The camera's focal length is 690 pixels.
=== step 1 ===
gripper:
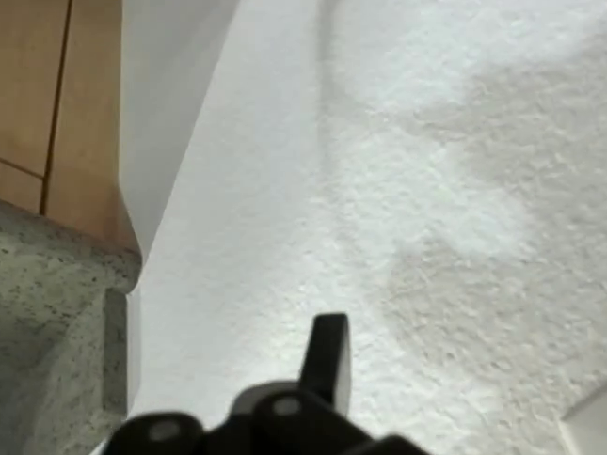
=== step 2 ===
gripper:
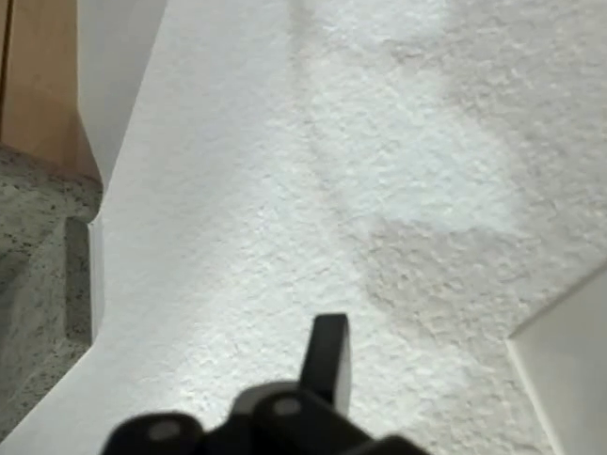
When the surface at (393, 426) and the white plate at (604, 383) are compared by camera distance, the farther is the surface at (393, 426).
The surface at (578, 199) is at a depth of 202 mm.
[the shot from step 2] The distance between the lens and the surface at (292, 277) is 307 mm.
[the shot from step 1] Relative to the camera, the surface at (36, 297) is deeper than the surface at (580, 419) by 331 mm.
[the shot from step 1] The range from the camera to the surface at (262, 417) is 112 mm.
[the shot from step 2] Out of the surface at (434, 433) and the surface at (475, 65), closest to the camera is the surface at (434, 433).
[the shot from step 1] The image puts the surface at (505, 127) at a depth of 276 mm.
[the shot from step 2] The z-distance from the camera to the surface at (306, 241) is 309 mm.
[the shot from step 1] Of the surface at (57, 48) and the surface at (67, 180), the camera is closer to the surface at (67, 180).
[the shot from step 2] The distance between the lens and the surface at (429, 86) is 278 mm.
